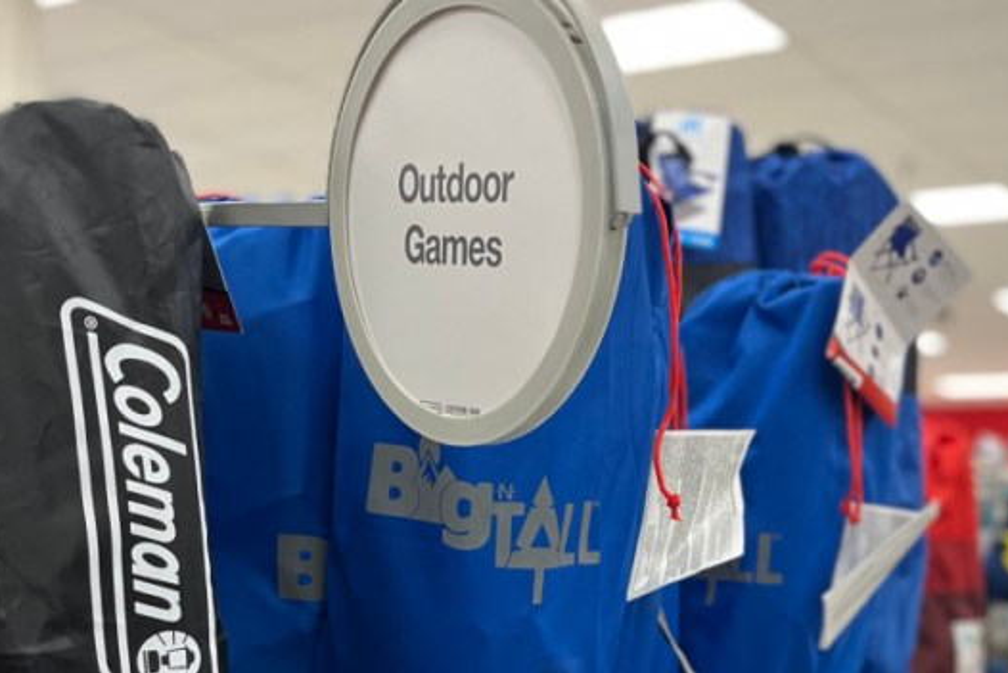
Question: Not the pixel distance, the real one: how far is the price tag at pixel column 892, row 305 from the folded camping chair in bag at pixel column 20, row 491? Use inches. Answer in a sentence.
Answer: A straight line from the price tag at pixel column 892, row 305 to the folded camping chair in bag at pixel column 20, row 491 would be 41.5 in long.

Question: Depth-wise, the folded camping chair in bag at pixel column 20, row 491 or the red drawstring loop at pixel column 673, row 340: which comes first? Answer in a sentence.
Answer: Of the folded camping chair in bag at pixel column 20, row 491 and the red drawstring loop at pixel column 673, row 340, the shallower in depth is the folded camping chair in bag.

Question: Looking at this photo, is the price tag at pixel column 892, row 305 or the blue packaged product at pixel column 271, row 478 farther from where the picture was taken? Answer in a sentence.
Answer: Between the price tag at pixel column 892, row 305 and the blue packaged product at pixel column 271, row 478, the greater distance from the camera belongs to the price tag.

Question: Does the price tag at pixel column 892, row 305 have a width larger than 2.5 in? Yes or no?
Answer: yes

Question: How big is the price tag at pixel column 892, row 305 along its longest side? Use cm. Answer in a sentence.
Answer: The true length of the price tag at pixel column 892, row 305, not its pixel size, is 19.5 cm.

